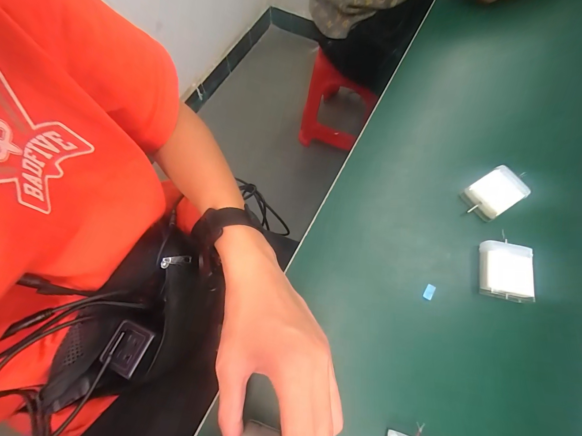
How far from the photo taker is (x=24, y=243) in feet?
0.699

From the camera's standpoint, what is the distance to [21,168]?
205 mm

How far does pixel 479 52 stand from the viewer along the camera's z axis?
0.406 metres

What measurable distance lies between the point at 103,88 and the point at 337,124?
0.982m

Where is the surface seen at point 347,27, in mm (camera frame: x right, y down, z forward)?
(134, -451, 632)

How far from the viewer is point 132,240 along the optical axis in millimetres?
300

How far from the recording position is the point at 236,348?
0.199m

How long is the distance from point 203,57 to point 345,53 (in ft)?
2.494

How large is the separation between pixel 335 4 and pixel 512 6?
36.2 cm

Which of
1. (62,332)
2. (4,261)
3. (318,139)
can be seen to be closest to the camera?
(4,261)

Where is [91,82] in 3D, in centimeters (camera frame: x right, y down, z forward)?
(-17.8, -12.1, 23.9)

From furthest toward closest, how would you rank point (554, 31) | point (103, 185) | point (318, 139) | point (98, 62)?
1. point (318, 139)
2. point (554, 31)
3. point (103, 185)
4. point (98, 62)

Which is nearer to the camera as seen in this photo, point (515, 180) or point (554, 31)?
point (515, 180)

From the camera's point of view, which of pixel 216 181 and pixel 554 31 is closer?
pixel 216 181

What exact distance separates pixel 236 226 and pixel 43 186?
0.165 metres

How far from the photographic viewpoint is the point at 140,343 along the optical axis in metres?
0.305

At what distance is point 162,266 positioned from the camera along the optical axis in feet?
1.184

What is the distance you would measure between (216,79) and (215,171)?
1.223 metres

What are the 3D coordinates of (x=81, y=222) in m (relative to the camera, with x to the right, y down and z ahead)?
(-0.205, 0.004, 0.262)

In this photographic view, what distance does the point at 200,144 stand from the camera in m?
0.329

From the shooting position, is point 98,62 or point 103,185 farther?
point 103,185

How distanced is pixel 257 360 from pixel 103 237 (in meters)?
0.210

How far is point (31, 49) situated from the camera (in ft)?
0.603
